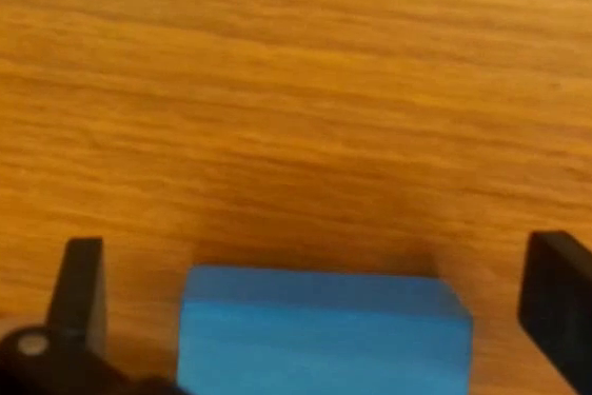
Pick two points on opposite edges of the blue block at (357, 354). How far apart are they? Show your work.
Physical size ≈ 5.9 cm
Opposite edges: (179, 345), (468, 361)
Apparent size = √((468 - 179)² + (361 - 345)²) = 289 px
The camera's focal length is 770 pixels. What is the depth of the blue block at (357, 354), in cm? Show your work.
Distance = focal length · physical size / apparent size = 770 · 5.9 / 289 = 15.7 cm
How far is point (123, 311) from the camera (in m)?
0.20
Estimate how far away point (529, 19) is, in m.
0.17
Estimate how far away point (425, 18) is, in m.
0.17
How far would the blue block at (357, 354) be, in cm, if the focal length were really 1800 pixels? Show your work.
Distance = focal length · physical size / apparent size = 1800 · 5.9 / 289 = 36.7 cm
